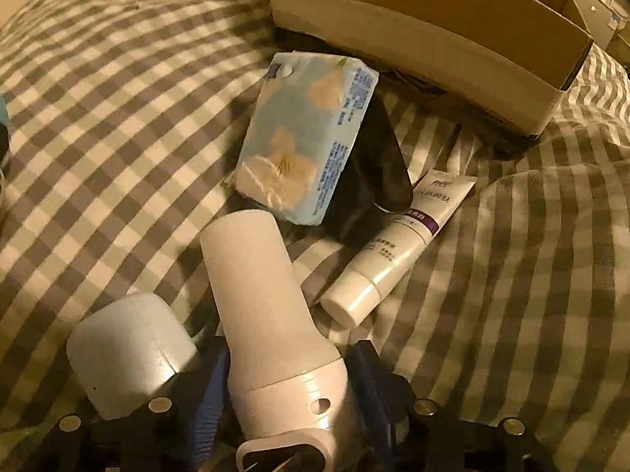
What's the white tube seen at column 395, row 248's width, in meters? 0.021m.
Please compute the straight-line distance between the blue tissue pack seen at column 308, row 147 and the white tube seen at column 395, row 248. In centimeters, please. 5.6cm.
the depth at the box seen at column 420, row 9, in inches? 4.8in.
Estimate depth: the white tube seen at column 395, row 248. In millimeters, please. 131mm.
